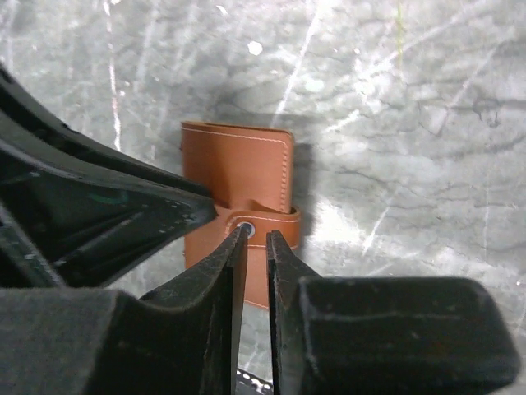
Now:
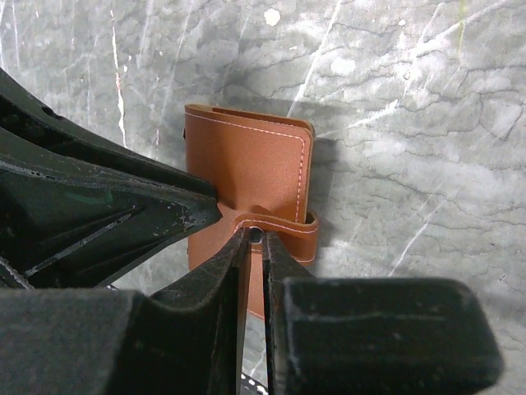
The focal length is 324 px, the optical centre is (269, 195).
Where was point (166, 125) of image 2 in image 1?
[161, 141]
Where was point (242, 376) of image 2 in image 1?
[238, 372]
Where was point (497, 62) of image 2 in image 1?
[427, 78]
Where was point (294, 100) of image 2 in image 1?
[276, 114]
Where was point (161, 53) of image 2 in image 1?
[157, 79]
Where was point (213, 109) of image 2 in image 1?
[206, 124]
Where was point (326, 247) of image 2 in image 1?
[308, 236]
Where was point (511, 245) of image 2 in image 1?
[452, 217]
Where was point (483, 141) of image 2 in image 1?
[424, 138]
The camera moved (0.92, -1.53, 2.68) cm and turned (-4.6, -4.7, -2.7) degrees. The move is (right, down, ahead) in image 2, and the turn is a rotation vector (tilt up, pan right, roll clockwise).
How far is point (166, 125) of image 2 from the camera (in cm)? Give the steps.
Match in image 1: (161, 141)
Lens distortion: small
With the camera's turn undone = (161, 141) rotated by (4.6, 4.7, 2.7) degrees = (191, 111)
Disparity in x = 191 - 166 = 25 px
Pixels from centre = 191 - 269 = -78 px
Depth = (focal length × move right - pixels from centre × move ahead) / disparity = (324 × 0.92 - (-78) × 2.68) / 25 = (298.08 - (-209.04)) / 25 = 507.12 / 25 = 20.3 cm
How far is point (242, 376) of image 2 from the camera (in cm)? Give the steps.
Match in image 1: (238, 372)
Lens distortion: small
With the camera's turn undone = (238, 372) rotated by (4.6, 4.7, 2.7) degrees = (258, 338)
Disparity in y = 338 - 376 = -38 px
Pixels from centre = 338 - 195 = 143 px
Depth = (focal length × move down - pixels from centre × move ahead) / disparity = (324 × (-1.53) - 143 × 2.68) / (-38) = (-495.72 - 383.24) / (-38) = -878.96 / (-38) = 23.1 cm
